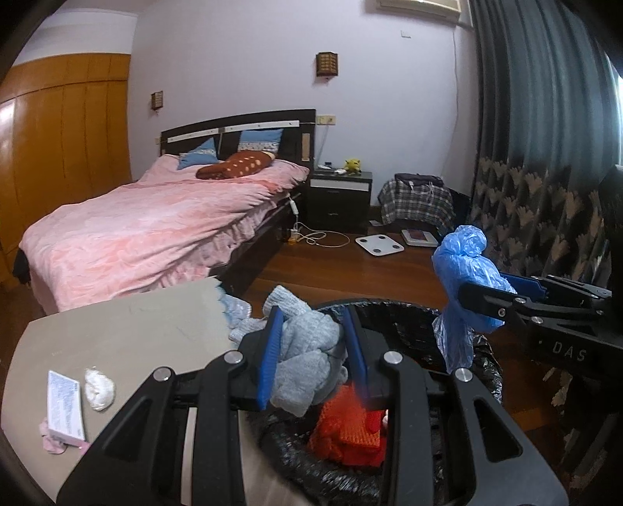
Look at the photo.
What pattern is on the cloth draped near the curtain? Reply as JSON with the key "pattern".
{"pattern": "plaid"}
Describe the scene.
This is a bedroom with a wooden floor, a bed with pink bedding and a dark nightstand beside it. In the foreground, black gripper jaws with blue pads hold a grey cloth above a bin lined with a black bag, next to a beige tabletop. Another gripper on the right holds a blue plastic bag.
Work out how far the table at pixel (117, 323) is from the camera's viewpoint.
32.2 centimetres
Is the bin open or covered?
The bin is open at the top.
